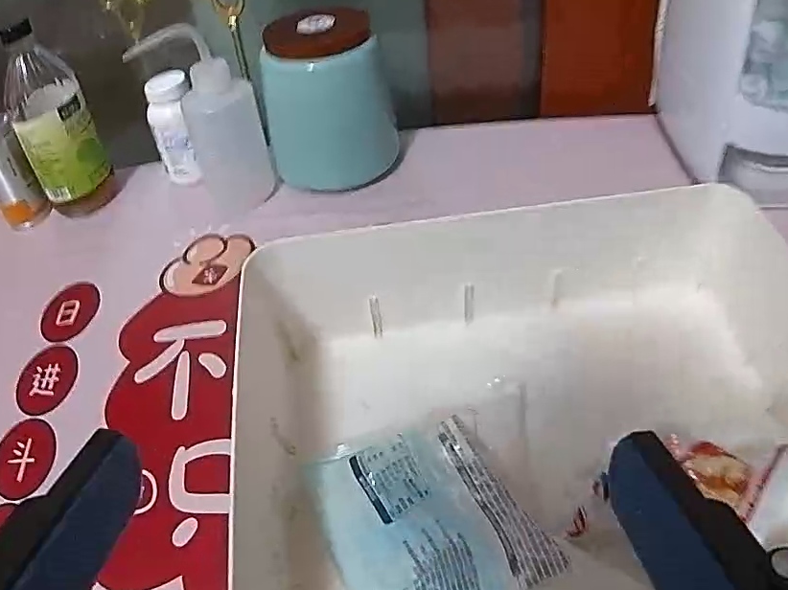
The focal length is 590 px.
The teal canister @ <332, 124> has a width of 10cm.
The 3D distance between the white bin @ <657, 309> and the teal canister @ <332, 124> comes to 28cm.
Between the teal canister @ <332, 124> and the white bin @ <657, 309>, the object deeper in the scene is the teal canister.
